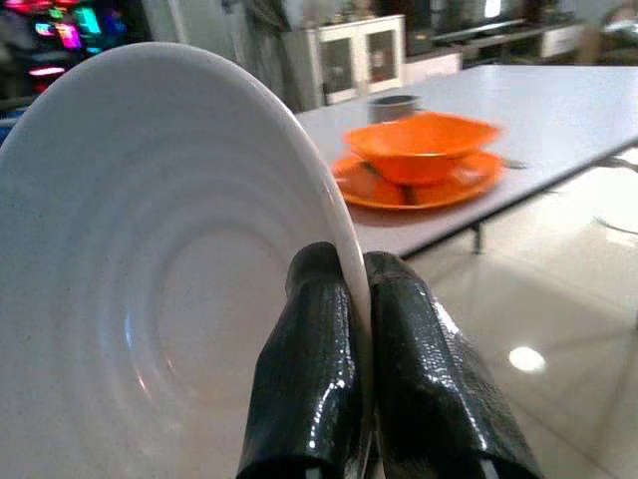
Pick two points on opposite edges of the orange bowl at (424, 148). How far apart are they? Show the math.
True size ≈ 16.5 cm
Opposite edges: (370, 161), (498, 132)
Size in pixels = √((498 - 370)² + (161 - 132)²) = 131 px
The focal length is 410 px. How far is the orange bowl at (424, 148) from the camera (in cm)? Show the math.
Distance from the camera = focal length × true size / size in pixels = 410 × 16.5 / 131 = 51.6 cm
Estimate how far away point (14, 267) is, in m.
0.137
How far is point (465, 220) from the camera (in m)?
0.405
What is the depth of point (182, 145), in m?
0.128
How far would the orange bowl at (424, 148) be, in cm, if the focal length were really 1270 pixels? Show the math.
Distance from the camera = focal length × true size / size in pixels = 1270 × 16.5 / 131 = 160.0 cm
